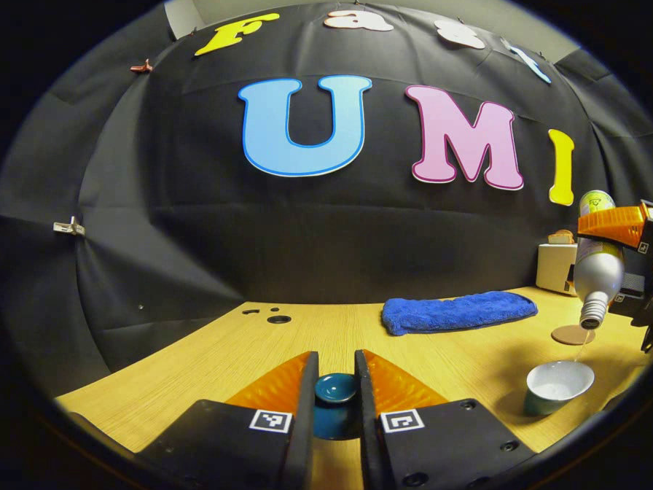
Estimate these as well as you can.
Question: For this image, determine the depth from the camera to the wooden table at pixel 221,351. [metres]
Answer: Roughly 0.319 metres from the viewpoint.

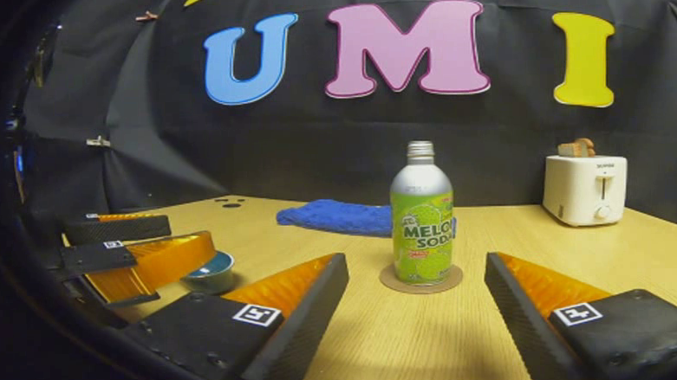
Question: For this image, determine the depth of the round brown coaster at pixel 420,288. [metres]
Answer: Roughly 0.250 metres from the viewpoint.

